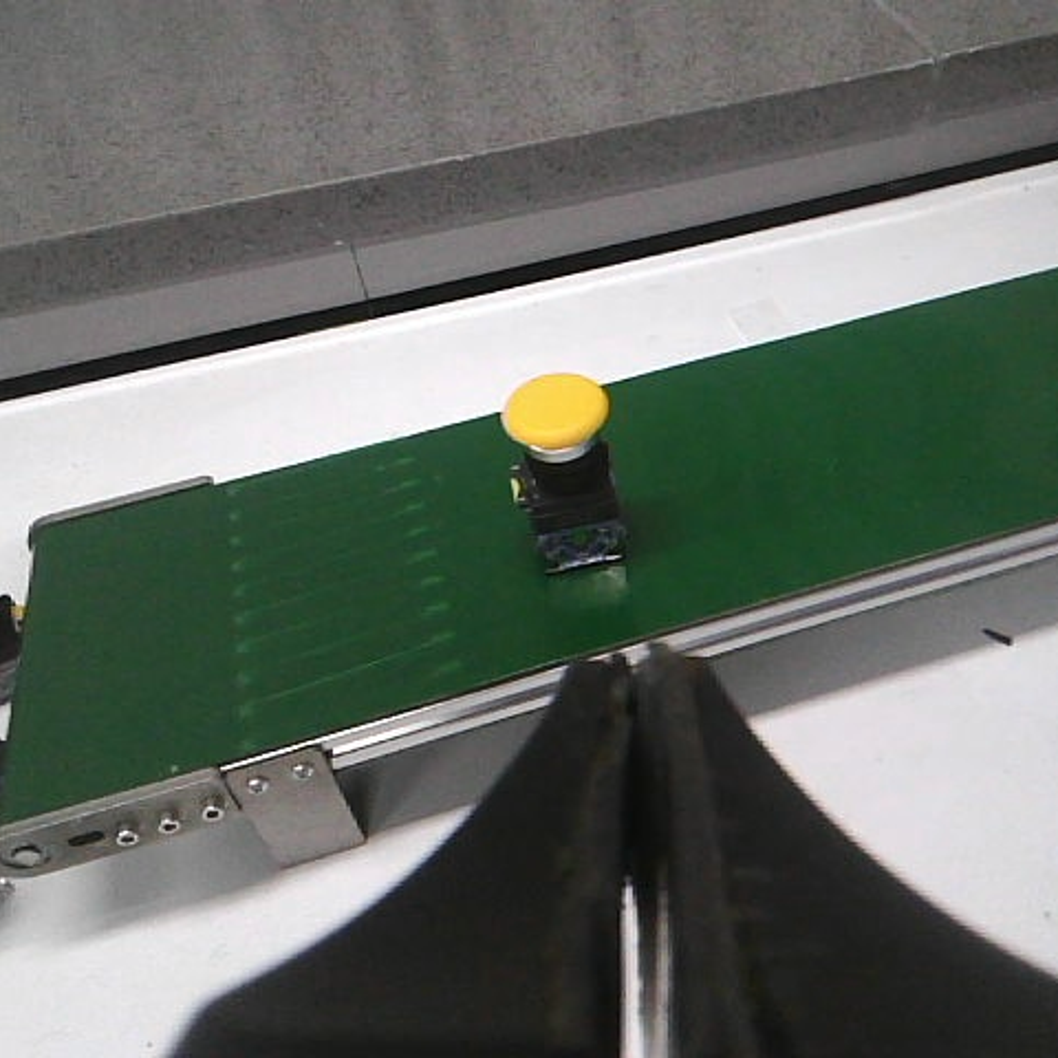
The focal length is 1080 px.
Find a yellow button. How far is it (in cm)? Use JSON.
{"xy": [556, 413], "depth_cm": 37.9}
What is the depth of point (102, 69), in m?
0.74
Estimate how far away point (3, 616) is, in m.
0.47
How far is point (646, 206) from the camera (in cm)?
68.5
